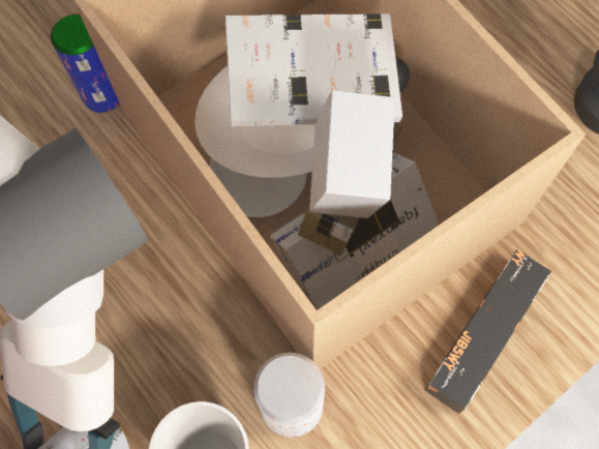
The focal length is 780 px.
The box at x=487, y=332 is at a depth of 823 millimeters.
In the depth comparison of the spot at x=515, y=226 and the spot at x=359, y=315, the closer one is the spot at x=359, y=315.
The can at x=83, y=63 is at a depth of 861 millimeters.
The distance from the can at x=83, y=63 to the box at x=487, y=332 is 526 millimeters.
